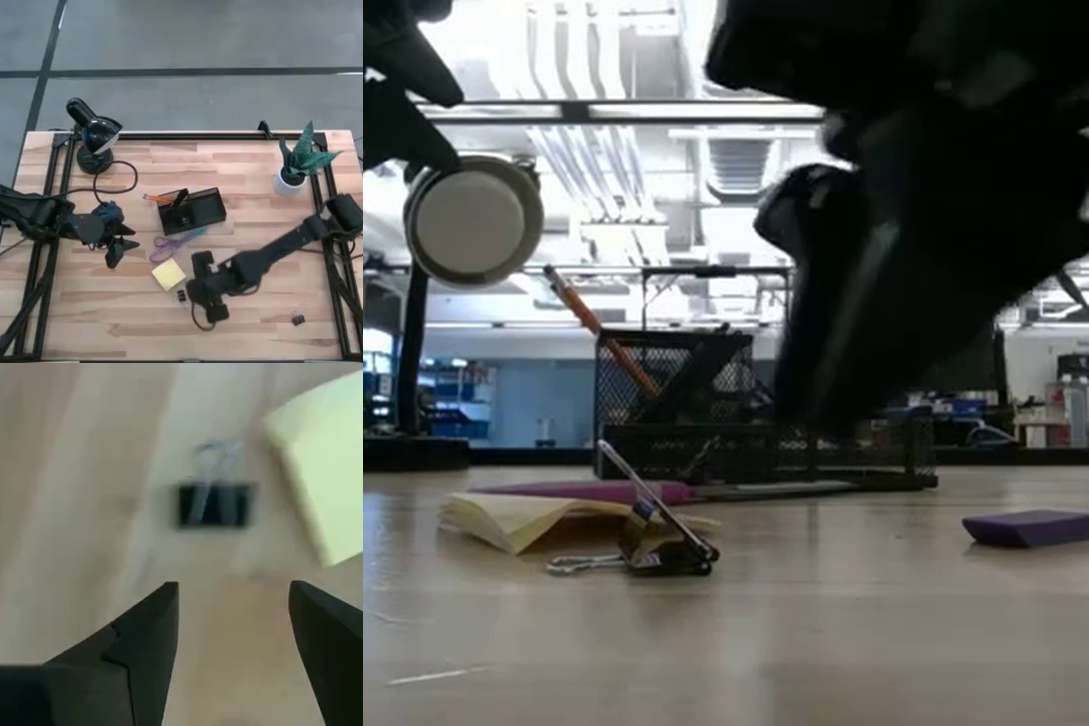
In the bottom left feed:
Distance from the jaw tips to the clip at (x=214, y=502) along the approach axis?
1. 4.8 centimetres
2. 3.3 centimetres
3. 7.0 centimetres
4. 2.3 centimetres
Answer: 1
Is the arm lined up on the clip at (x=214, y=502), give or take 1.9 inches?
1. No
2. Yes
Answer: 2
